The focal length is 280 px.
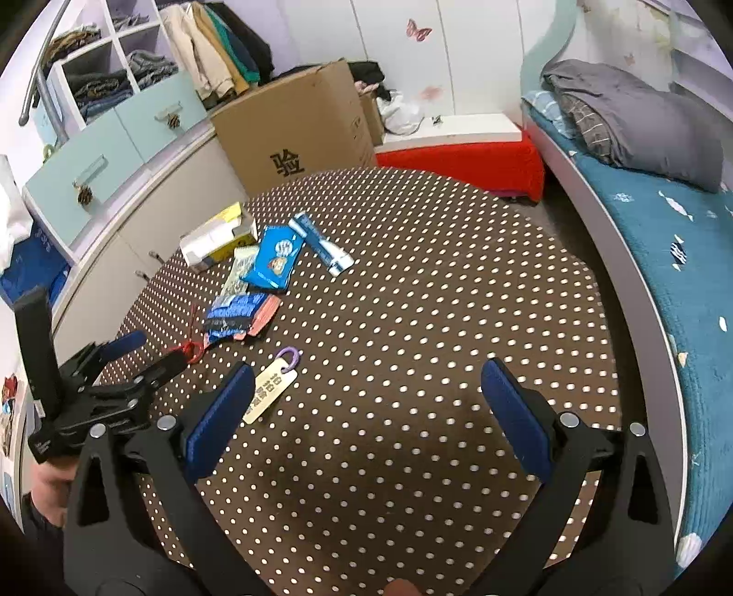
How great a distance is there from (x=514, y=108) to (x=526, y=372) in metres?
1.56

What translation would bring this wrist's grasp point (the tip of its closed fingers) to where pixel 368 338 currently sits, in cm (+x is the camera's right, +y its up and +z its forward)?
(-0.1, -0.3, 7.0)

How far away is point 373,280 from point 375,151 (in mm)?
1110

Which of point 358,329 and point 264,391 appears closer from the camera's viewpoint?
point 264,391

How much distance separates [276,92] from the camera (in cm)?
66.9

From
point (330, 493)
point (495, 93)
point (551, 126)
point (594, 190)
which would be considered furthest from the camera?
point (495, 93)

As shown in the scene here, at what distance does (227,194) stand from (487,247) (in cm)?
96.3

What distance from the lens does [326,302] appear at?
0.756 feet

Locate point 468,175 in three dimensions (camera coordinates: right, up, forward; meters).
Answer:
(0.462, 0.492, 1.176)

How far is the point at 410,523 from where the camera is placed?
112 millimetres

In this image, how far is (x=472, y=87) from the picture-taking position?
1123mm

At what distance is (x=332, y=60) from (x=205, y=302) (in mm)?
1419

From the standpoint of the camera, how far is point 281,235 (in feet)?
0.97

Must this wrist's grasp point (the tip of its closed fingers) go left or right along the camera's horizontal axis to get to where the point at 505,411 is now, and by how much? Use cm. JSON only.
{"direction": "right", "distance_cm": 4.8}

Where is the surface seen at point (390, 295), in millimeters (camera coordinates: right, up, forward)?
(17, -10, 218)

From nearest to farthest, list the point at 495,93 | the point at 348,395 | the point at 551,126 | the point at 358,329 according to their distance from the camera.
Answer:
the point at 348,395
the point at 358,329
the point at 551,126
the point at 495,93

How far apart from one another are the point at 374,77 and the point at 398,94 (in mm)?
151

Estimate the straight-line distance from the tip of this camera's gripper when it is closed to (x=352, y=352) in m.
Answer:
0.07

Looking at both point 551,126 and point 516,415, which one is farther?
point 551,126

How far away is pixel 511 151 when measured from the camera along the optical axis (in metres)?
1.04

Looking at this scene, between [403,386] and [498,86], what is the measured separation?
1550 millimetres

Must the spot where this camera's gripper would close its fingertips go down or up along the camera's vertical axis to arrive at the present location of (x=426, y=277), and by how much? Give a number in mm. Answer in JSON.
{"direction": "up", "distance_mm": 41}

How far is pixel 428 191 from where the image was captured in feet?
0.97

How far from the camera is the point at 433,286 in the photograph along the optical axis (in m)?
0.21

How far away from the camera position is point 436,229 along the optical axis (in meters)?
0.25

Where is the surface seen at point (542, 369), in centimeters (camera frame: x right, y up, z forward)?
(11.0, -5.5, 14.8)
